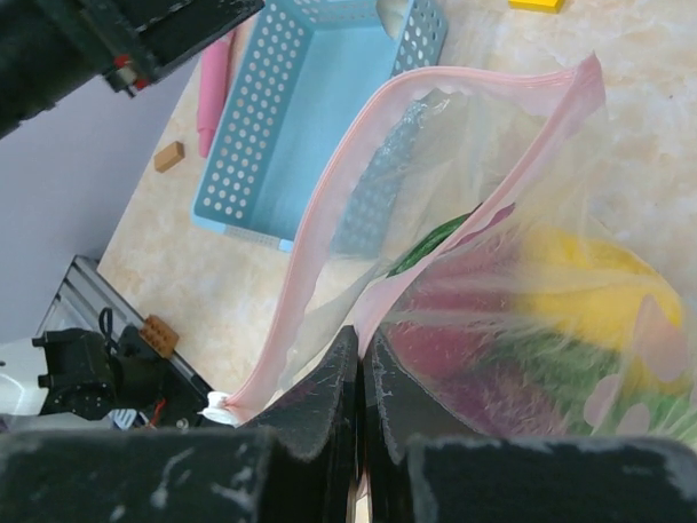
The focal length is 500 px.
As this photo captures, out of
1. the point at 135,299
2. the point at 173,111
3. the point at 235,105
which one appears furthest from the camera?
the point at 173,111

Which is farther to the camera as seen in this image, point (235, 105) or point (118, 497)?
point (235, 105)

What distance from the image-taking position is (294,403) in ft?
0.292

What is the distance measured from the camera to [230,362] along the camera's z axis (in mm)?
583

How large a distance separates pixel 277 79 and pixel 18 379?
420 millimetres

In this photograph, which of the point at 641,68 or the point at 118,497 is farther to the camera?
the point at 641,68

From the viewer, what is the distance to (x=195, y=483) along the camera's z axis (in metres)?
0.031

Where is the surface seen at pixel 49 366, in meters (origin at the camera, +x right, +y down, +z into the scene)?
(-0.302, 0.107, 0.513)

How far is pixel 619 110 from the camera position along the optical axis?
40.3 cm

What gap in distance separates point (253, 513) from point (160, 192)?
764 mm

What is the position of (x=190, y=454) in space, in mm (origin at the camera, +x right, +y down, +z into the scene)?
(-10, 13, 33)

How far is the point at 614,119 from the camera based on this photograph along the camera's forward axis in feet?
1.326

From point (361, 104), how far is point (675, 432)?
431 millimetres

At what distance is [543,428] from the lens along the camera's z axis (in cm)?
24.3

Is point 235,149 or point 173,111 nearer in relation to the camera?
point 235,149

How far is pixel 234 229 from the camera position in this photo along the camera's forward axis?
1.652ft

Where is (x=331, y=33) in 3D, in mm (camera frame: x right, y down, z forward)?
(-20, -280, 611)

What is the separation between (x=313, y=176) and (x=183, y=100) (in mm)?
312

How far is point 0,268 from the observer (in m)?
0.752

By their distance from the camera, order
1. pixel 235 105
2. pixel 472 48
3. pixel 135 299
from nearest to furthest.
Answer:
pixel 472 48 → pixel 235 105 → pixel 135 299

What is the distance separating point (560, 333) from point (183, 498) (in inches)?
9.77

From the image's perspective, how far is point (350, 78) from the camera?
0.577 metres

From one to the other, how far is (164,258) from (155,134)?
25.1cm
